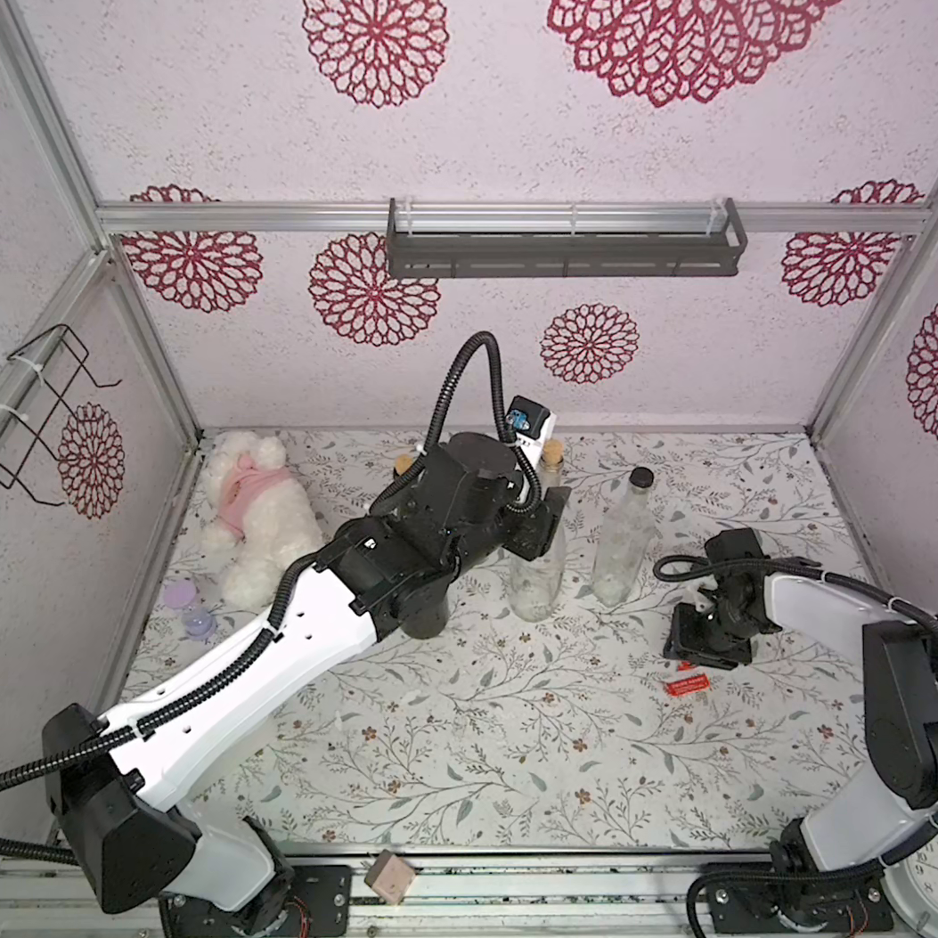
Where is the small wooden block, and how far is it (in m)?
(391, 876), 0.754 m
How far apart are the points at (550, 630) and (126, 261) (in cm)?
84.6
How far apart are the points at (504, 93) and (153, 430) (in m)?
0.80
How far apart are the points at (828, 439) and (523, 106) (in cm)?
83.9
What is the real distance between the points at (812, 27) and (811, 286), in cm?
38.0
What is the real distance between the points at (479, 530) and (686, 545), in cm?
61.9
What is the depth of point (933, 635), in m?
0.52
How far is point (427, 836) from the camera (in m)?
0.80
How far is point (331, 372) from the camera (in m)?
1.18
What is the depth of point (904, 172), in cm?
92.1
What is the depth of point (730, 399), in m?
1.25
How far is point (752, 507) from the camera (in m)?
1.13
